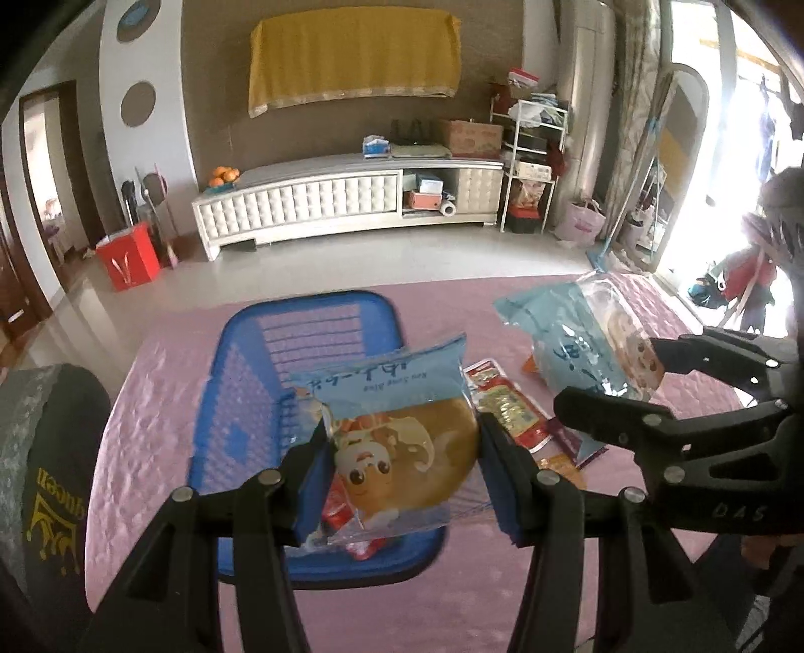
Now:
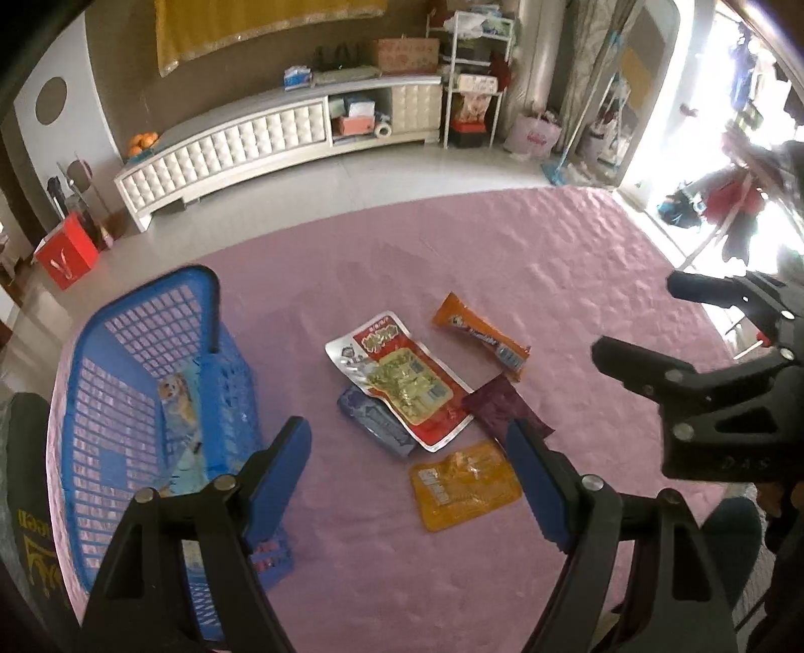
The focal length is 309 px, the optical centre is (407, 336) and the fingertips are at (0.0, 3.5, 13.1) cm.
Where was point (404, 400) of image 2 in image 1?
[505, 420]
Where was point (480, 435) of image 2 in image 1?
[557, 449]
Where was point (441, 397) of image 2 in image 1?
[530, 420]
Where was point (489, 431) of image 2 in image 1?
[563, 446]
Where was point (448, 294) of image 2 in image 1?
[532, 351]
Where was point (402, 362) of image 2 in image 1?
[502, 394]
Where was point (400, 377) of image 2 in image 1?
[502, 404]
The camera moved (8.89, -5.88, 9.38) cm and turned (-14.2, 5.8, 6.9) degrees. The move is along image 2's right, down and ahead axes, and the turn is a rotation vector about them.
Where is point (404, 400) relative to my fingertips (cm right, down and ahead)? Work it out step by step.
Match in image 1: (505, 420)
Lens distortion: too large to triangulate
Depth ≈ 26.9 cm
Right of the camera = (x - centre x) × depth / focal length = (404 - 407) × 26.9 / 309 = -0.3 cm
Down from the camera = (y - centre y) × depth / focal length = (400 - 336) × 26.9 / 309 = 5.6 cm
Offset = (right, down, depth) - fingertips = (-0.3, 5.6, 26.9) - (0.0, 3.5, 13.1) = (-0.3, 2.1, 13.8) cm
Would closing now pinch that exact spot? no
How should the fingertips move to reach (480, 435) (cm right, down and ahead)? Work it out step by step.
Match in image 1: (557, 449)
Lens distortion: too large to triangulate
Depth ≈ 26.2 cm
Right of the camera ≈ 6.5 cm
Down from the camera ≈ 8.9 cm
Offset = (right, down, depth) - fingertips = (6.5, 8.9, 26.2) - (0.0, 3.5, 13.1) = (6.5, 5.4, 13.1) cm
Would closing now pinch that exact spot? no
